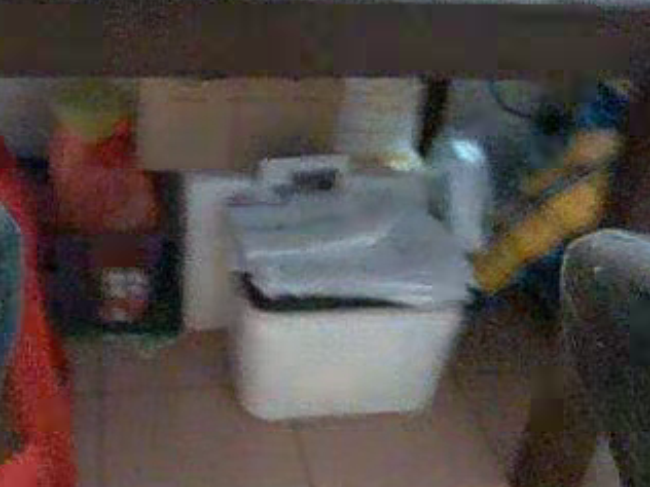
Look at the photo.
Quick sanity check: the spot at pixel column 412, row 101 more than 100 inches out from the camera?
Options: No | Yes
No
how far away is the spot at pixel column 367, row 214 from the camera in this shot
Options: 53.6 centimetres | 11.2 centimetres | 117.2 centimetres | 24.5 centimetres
117.2 centimetres
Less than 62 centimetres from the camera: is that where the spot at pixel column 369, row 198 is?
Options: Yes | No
No
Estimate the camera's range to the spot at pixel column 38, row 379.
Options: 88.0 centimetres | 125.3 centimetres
88.0 centimetres
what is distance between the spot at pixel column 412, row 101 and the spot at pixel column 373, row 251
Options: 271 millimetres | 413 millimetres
271 millimetres
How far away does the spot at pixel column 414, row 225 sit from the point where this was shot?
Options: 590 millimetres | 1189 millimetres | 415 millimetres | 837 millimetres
1189 millimetres
